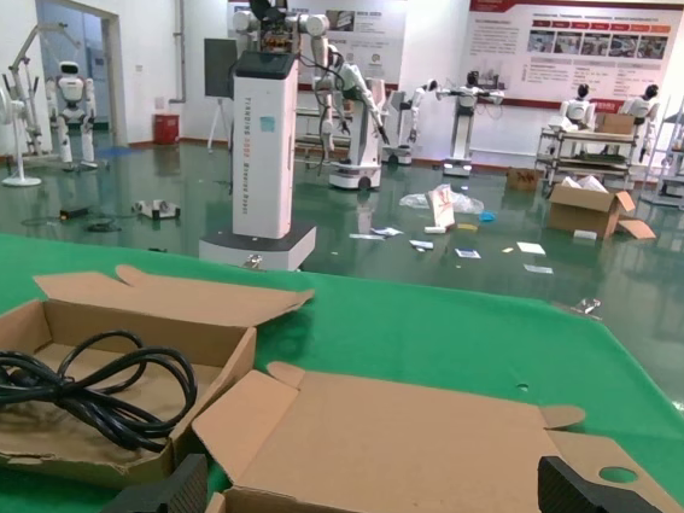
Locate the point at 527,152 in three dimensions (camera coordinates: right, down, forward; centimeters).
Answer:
(267.7, -149.4, 686.4)

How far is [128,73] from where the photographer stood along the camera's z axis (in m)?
6.578

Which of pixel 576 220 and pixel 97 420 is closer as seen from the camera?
pixel 97 420

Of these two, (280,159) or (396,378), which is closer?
(396,378)

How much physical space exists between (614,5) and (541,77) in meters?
1.184

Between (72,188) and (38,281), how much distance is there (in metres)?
4.922

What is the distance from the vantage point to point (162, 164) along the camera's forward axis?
6.362 meters

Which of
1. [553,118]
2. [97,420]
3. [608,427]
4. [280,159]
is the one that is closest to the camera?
[97,420]

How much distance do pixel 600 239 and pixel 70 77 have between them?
238.13 inches

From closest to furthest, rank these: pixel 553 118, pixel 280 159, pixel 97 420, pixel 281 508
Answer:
pixel 281 508
pixel 97 420
pixel 280 159
pixel 553 118

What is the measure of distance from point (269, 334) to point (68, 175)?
18.970 feet

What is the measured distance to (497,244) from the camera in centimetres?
403.1

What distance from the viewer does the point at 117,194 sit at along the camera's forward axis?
15.405ft

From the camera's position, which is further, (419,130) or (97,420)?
(419,130)

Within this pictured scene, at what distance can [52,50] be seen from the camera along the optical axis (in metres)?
5.481

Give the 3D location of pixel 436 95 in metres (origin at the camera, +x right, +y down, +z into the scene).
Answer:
(1.349, -2.300, 6.849)

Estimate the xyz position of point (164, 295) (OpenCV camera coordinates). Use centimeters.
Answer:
(-23.6, 5.1, 62.4)

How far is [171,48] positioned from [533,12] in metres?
5.250

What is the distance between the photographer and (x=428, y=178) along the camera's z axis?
6.755 meters

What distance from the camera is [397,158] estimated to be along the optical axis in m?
7.192

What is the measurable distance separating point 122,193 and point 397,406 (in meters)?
4.951

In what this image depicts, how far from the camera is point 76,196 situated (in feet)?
14.868

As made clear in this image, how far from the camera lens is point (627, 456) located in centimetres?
37.2
